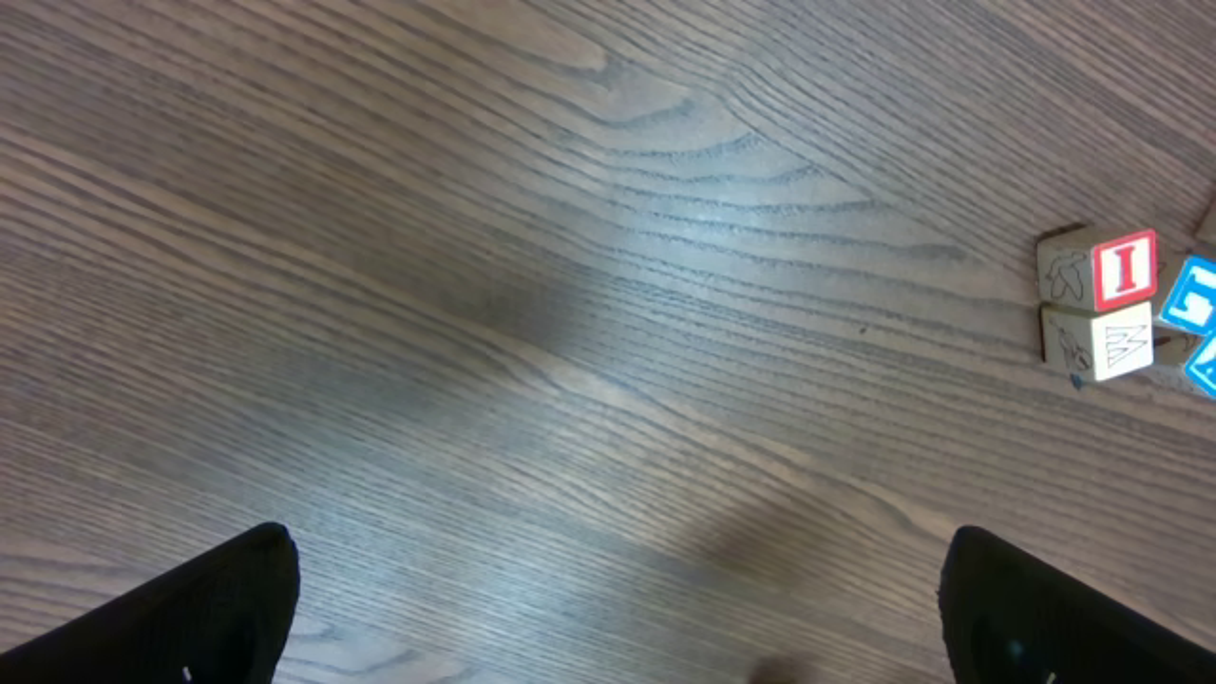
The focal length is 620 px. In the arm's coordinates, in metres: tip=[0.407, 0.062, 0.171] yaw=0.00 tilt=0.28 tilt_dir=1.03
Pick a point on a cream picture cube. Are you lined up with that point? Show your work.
Cream picture cube: at (1095, 342)
Where the gripper would land: (548, 332)
Gap right in the picture ≈ 0.242 m
Gap up in the picture ≈ -0.004 m
Picture right, in the arm's axes = (cos(yaw), sin(yaw)) = (cos(0.00), sin(0.00)) = (1.000, 0.000)
Picture up, in the arm's axes = (-sin(yaw), cos(yaw)) = (0.000, 1.000)
Move = gap right × picture right + gap up × picture up = 0.242 × (1.000, 0.000) + (-0.004) × (0.000, 1.000) = (0.242, -0.004) m
Target = tip + move = (0.407, 0.062) + (0.242, -0.004) = (0.649, 0.058) m
Distance to move = √(0.242² + (-0.004)²) = 0.242 m
Lined up (within 0.02 m)? 0.242 ≥ 0.02, so no
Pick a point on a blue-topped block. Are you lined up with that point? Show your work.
Blue-topped block: at (1184, 320)
Where the gripper would land: (548, 332)
Gap right in the picture ≈ 0.285 m
Gap up in the picture ≈ 0.005 m
Picture right, in the arm's axes = (cos(yaw), sin(yaw)) = (cos(0.00), sin(0.00)) = (1.000, 0.000)
Picture up, in the arm's axes = (-sin(yaw), cos(yaw)) = (0.000, 1.000)
Move = gap right × picture right + gap up × picture up = 0.285 × (1.000, 0.000) + 0.005 × (0.000, 1.000) = (0.285, 0.005) m
Target = tip + move = (0.407, 0.062) + (0.285, 0.005) = (0.692, 0.067) m
Distance to move = √(0.285² + 0.005²) = 0.285 m
Lined up (within 0.02 m)? 0.285 ≥ 0.02, so no
